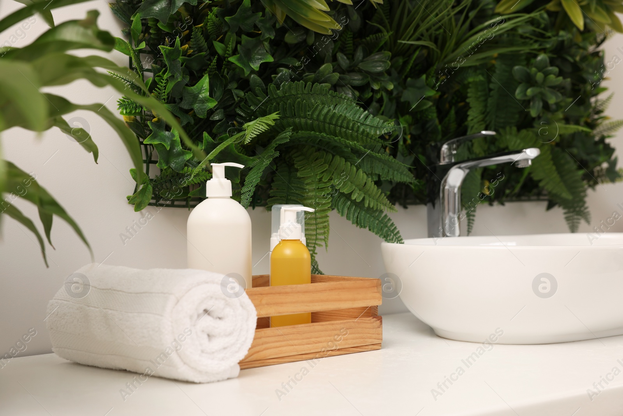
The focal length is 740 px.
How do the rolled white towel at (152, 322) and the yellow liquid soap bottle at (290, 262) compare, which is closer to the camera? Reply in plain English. Going with the rolled white towel.
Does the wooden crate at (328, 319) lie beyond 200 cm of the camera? No.
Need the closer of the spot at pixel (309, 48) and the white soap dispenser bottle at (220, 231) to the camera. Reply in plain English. Pretty sure it's the white soap dispenser bottle at (220, 231).
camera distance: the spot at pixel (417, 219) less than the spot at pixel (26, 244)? No.
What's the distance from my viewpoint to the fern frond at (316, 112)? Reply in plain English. I'd estimate 111.0 cm.
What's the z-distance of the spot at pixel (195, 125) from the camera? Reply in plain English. That's 116.3 cm.
